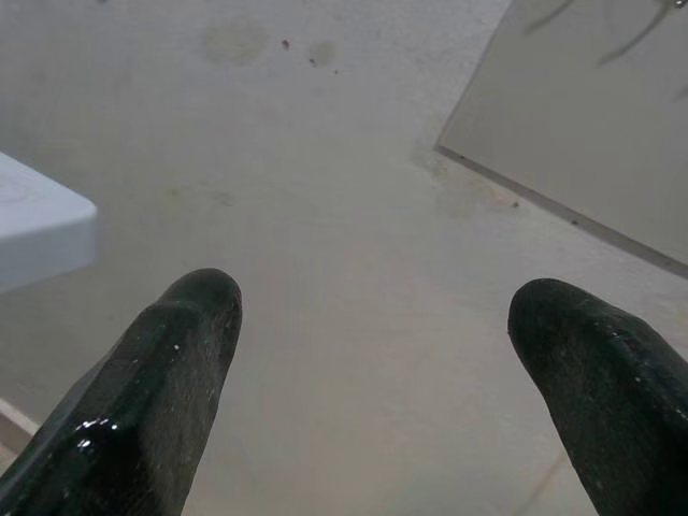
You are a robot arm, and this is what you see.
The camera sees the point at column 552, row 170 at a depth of 16 inches.
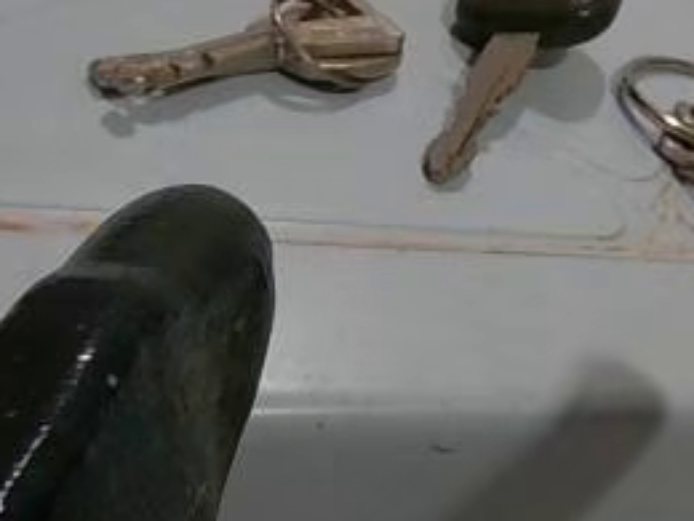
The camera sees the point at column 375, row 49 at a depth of 8 inches.
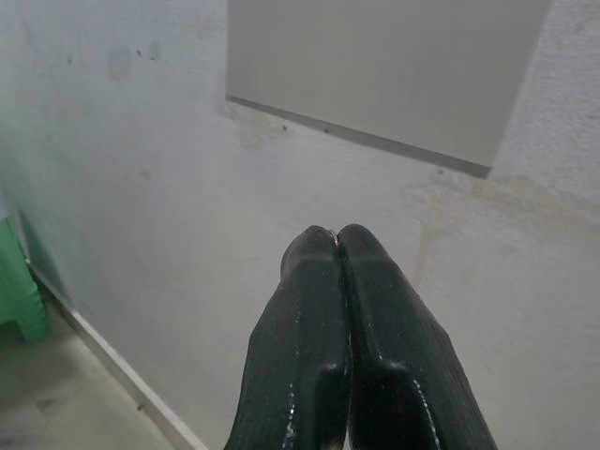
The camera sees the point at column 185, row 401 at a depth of 33 inches.
